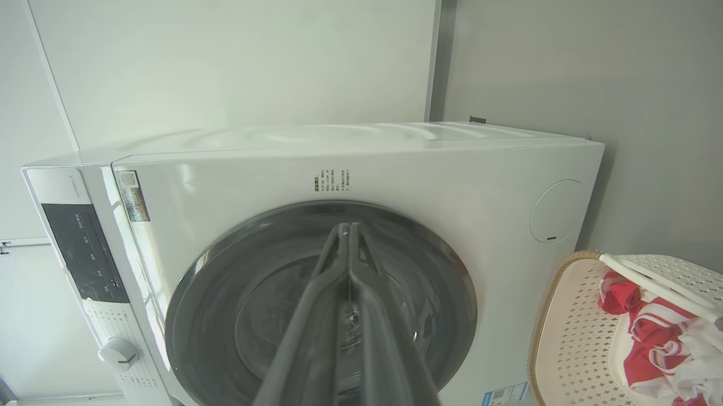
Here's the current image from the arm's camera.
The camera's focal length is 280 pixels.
| measured depth of point 641,189 (inches) | 15 |
| point 248,157 depth value (inches) | 14 |
| proximity winner point 166,193 vs point 94,288 | point 166,193 |
| which farther point 466,326 vs point 500,29 | point 500,29 |
| depth reading for point 247,39 (inches) | 31 |
| point 641,189 distance from point 94,288 (inches) | 33 |
